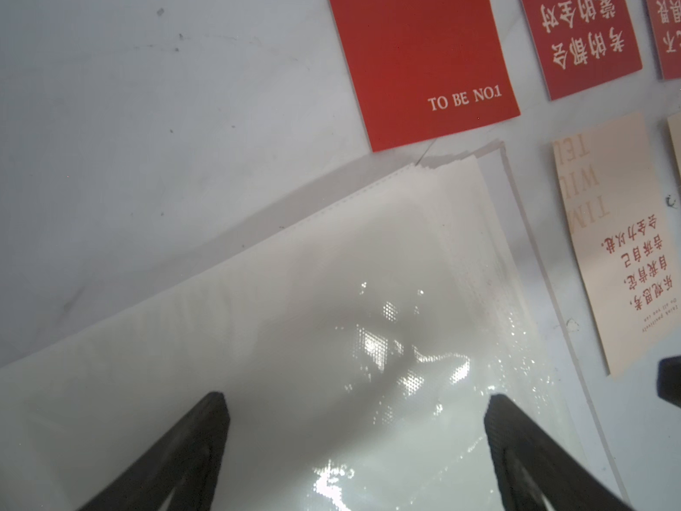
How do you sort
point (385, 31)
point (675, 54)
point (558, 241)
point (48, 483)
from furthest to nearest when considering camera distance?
point (675, 54) → point (558, 241) → point (385, 31) → point (48, 483)

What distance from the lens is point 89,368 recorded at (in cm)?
11.0

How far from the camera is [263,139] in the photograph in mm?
122

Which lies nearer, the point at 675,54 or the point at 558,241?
the point at 558,241

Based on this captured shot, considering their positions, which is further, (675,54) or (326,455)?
(675,54)

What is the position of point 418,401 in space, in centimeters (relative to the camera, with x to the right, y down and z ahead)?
(3.7, 6.4, 13.6)

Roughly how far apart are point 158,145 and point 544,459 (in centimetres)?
15.0

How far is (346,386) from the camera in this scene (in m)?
0.13

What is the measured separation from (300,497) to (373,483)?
3.2 cm

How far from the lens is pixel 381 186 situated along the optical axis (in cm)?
13.4

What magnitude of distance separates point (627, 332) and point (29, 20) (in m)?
0.32

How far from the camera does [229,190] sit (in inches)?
4.70

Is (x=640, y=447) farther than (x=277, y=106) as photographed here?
Yes

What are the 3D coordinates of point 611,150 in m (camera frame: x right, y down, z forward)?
(0.177, -0.064, 0.173)

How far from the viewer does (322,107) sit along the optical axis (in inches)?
5.05

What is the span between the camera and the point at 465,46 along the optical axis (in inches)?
5.80

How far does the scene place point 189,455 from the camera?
0.264 ft

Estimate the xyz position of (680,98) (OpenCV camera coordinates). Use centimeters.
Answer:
(25.1, -10.8, 19.1)

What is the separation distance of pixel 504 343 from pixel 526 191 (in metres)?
0.08

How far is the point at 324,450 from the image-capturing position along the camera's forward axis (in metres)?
0.13

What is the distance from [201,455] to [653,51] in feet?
1.10

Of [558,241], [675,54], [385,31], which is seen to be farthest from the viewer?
[675,54]

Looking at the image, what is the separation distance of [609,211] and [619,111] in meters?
0.06
